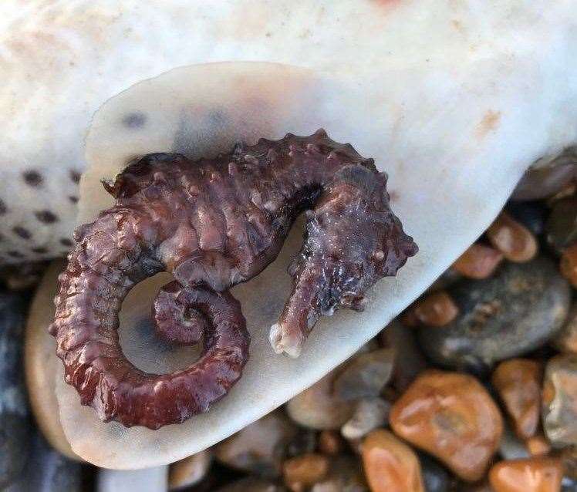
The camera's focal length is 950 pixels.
the brown seahorse at [214, 259] measured length ... 0.05 metres
farther target (the pebble at [501, 316], the brown seahorse at [214, 259]) ... The pebble
